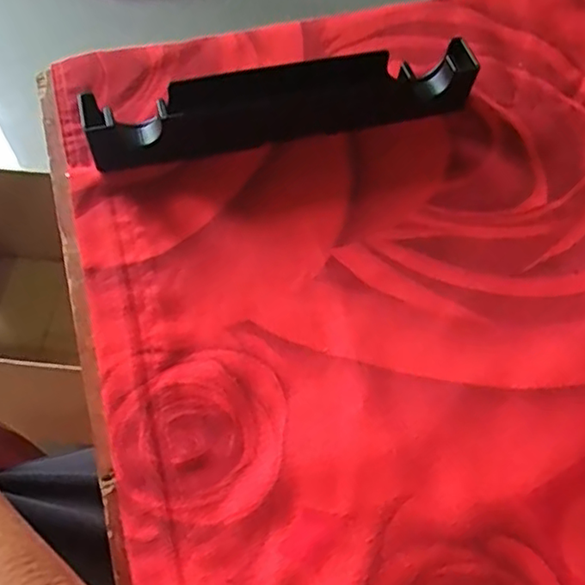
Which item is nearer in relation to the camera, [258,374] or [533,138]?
[258,374]

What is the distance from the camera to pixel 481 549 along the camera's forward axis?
0.756 ft

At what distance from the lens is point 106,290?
0.276m

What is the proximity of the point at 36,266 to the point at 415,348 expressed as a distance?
71.3 cm

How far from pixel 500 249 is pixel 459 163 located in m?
0.052

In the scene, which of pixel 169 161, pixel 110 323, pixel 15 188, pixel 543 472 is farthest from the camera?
pixel 15 188

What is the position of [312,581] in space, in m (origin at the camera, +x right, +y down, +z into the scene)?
(0.007, 0.104, 0.225)

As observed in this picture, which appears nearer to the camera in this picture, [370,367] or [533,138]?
[370,367]

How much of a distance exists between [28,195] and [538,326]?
0.649 metres

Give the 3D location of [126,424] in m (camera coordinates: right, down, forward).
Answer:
(-0.066, 0.053, 0.250)

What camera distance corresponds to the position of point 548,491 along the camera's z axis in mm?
243

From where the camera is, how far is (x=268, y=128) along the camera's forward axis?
1.041 feet

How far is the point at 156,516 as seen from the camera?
0.233m

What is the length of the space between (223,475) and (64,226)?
0.450ft

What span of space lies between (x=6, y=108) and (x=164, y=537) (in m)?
1.111

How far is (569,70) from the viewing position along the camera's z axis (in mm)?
357

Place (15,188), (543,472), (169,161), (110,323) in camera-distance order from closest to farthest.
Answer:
(543,472) < (110,323) < (169,161) < (15,188)

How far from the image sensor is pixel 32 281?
2.801 ft

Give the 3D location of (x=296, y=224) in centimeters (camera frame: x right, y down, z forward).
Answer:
(0.2, -3.3, 29.9)

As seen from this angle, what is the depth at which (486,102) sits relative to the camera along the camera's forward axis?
0.344 m

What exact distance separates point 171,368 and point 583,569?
17.6 cm

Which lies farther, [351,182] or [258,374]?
[351,182]

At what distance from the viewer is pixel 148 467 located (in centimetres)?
24.1
